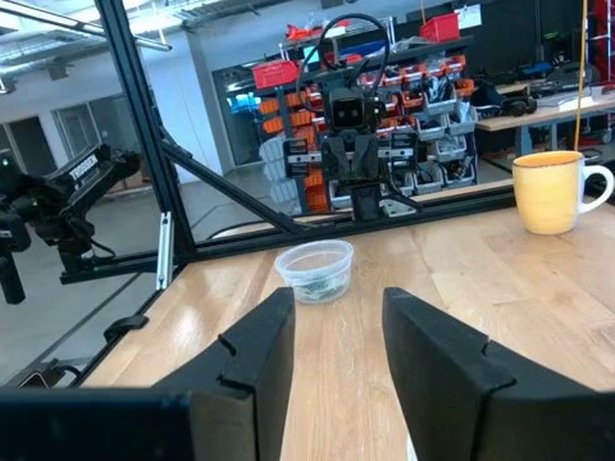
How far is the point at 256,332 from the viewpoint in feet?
0.25

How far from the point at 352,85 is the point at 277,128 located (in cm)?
204.1

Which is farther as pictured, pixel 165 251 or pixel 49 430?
pixel 165 251

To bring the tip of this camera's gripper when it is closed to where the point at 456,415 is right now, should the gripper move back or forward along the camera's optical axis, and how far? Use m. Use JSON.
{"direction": "back", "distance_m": 0.042}

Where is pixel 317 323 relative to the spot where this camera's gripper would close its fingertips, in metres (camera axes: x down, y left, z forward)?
(0.089, -0.003, 0.376)

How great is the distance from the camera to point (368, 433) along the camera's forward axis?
0.32m

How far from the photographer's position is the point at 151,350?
50.6 centimetres

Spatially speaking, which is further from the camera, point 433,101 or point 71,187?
point 433,101

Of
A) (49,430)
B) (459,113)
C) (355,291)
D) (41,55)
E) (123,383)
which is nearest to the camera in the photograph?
(49,430)

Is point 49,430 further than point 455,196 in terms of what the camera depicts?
No

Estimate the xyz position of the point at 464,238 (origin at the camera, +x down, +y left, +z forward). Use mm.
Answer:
(13, -237, 633)

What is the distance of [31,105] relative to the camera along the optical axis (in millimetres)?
4990

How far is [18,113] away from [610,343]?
6196 millimetres

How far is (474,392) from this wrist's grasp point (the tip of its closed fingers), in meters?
0.05

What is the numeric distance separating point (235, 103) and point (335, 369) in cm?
527.8

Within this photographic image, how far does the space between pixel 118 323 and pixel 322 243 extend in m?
0.31

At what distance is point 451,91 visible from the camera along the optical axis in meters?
2.07

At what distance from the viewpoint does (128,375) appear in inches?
18.11

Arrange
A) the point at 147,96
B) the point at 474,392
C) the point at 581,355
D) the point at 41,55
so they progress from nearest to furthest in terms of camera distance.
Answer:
1. the point at 474,392
2. the point at 581,355
3. the point at 147,96
4. the point at 41,55

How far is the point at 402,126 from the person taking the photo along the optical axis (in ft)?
7.26

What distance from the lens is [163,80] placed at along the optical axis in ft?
17.10

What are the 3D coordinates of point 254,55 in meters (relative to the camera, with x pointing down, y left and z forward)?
(-2.181, 0.667, 5.162)

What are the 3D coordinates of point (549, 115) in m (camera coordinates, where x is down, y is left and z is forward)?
(-0.550, -1.158, 2.010)

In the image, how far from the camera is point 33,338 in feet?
8.94

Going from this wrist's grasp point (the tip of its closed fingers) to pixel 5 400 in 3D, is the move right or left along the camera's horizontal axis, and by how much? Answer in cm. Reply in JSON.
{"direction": "left", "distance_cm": 3.3}

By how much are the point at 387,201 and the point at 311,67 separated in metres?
1.90

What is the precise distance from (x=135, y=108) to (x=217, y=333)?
1.435 feet
